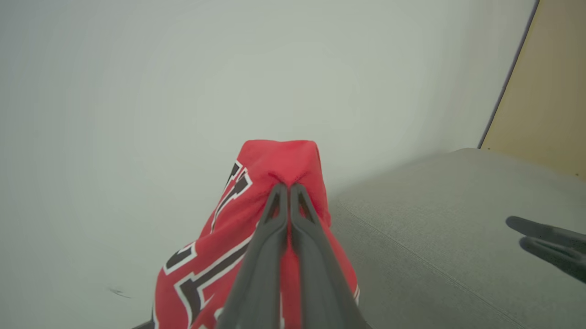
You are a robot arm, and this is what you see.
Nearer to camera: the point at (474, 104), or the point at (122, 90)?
The point at (122, 90)

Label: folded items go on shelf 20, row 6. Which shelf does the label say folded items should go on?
The label says they go on shelf 20.

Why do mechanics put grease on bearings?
Grease reduces friction and wear between the moving parts and helps keep out dirt and moisture.

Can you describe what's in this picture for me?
A red cloth with black and white markings hangs from a pair of grey gripper fingers at the bottom of the view. Behind it are a pale wall and a grey surface, with a tan panel at the upper right. Two dark prongs poke in from the right edge.

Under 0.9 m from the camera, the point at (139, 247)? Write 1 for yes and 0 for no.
1

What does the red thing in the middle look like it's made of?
It looks like soft fabric.

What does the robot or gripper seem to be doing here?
It seems to be pinching and holding up a piece of cloth, perhaps to move or fold it.

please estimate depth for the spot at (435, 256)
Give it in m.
Roughly 0.401 m

